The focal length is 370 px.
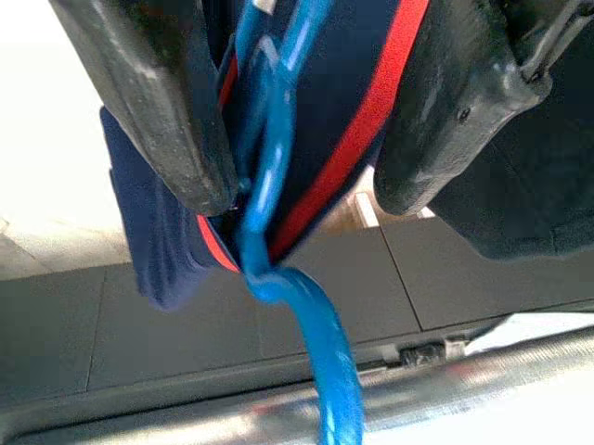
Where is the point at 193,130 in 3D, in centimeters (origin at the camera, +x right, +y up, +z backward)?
(-1.8, 1.7, -6.4)

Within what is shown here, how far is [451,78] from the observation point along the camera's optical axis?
0.062m

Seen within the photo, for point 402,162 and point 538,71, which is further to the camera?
point 402,162

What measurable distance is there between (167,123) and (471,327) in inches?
38.07

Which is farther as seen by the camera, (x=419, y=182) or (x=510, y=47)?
(x=419, y=182)

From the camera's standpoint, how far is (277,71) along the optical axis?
0.293 ft

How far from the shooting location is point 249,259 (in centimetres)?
9.5

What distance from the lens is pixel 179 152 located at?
0.068m

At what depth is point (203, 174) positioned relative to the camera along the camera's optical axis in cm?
7.6

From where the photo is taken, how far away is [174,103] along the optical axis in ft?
0.193

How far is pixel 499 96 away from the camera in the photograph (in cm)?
5.8

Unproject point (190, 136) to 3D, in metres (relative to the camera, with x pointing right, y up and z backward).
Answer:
(-0.019, 0.016, -0.065)

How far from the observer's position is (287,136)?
8.8 cm

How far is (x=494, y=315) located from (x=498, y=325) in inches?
1.09

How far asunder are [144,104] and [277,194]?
42 millimetres

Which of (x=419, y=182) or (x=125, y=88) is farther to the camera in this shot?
(x=419, y=182)

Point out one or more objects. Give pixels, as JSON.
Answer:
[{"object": "hanger", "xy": [278, 279]}, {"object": "silver rail", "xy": [445, 381]}]

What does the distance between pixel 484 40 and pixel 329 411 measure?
0.222 ft
